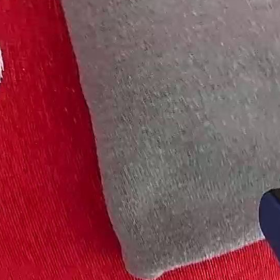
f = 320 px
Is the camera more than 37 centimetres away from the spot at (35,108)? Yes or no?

No

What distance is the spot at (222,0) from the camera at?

About 14.2 centimetres

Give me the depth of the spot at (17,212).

About 17.2 centimetres

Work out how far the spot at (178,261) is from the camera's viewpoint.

About 14.8 centimetres

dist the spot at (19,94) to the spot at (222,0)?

About 12.3 centimetres

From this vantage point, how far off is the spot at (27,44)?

About 17.6 centimetres

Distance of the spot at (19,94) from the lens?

About 17.5 centimetres

